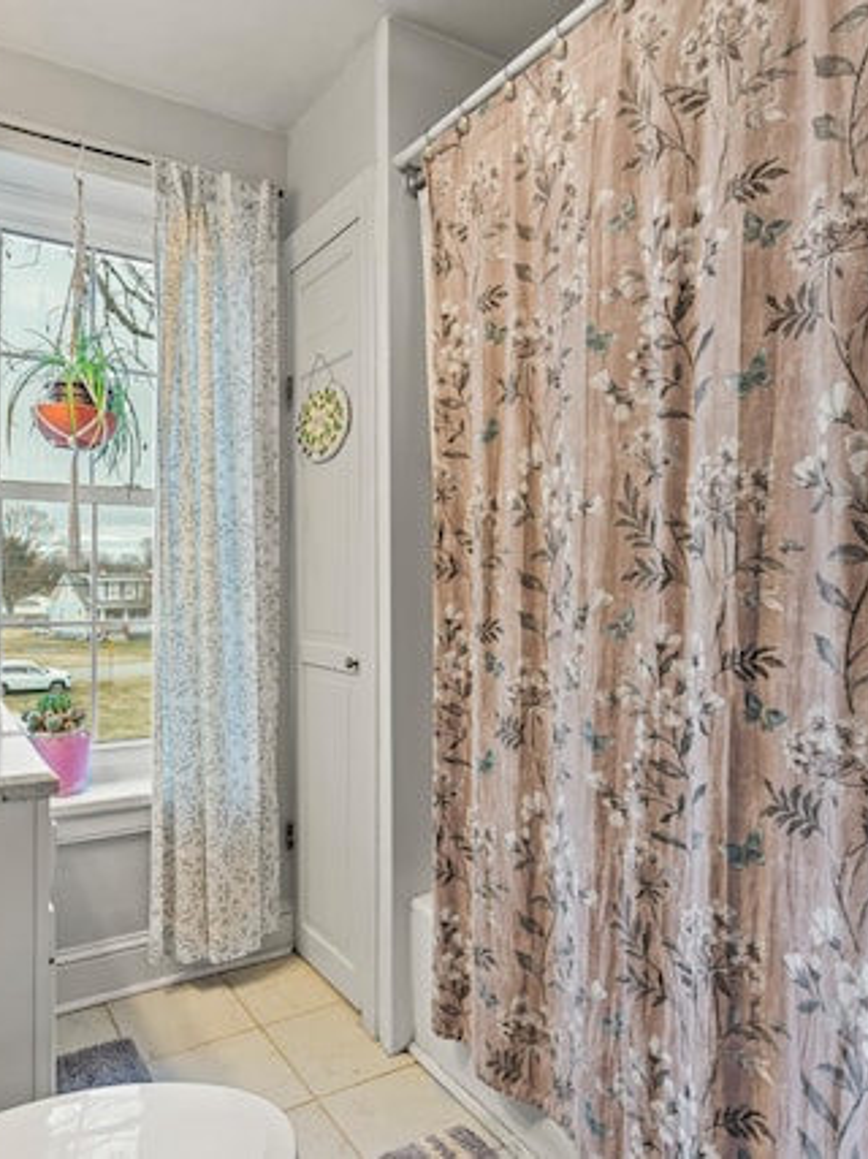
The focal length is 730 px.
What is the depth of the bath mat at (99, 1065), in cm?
184.1
